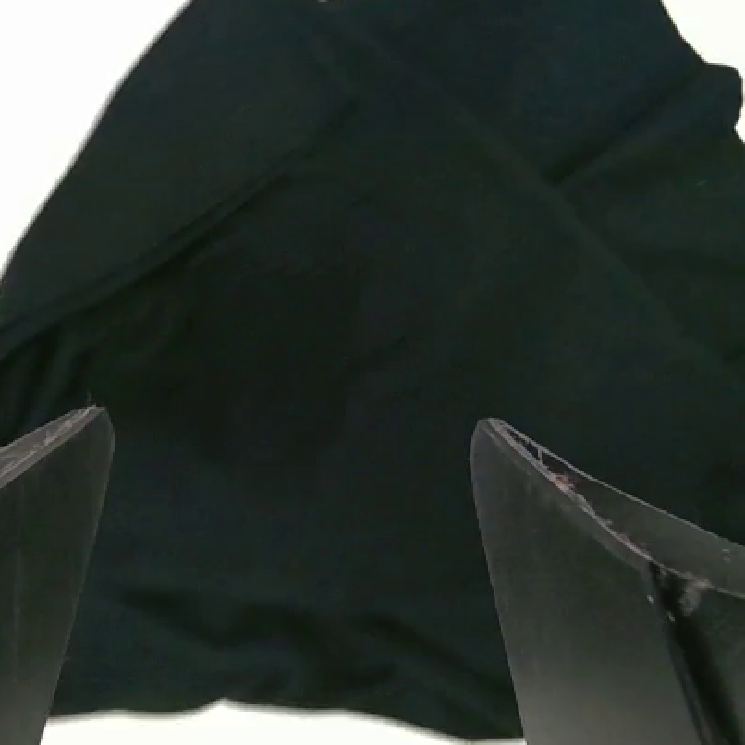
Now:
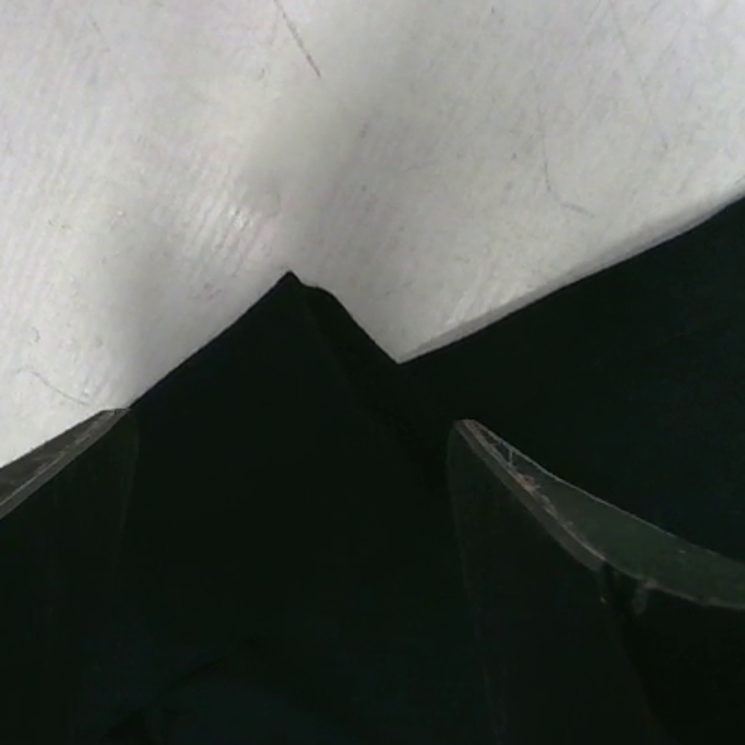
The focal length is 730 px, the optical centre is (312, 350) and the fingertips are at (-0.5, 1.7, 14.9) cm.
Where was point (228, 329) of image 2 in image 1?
[181, 15]
